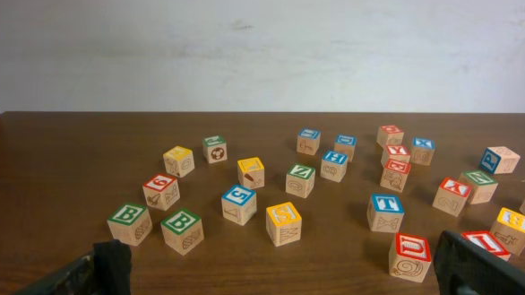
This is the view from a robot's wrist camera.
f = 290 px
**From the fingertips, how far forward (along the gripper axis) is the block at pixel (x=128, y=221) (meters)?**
0.165 meters.

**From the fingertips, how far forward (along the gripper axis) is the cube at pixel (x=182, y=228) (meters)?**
0.158 meters.

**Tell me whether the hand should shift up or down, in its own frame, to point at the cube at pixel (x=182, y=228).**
In gripper coordinates, pointing straight at the cube at pixel (x=182, y=228) requires the gripper to move down.

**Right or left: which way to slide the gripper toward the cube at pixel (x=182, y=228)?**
Pretty sure it's left.

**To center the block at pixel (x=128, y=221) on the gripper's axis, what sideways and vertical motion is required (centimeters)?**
The sideways and vertical offset from the gripper's axis to the block at pixel (x=128, y=221) is 15.0 centimeters to the left and 12.5 centimeters down.

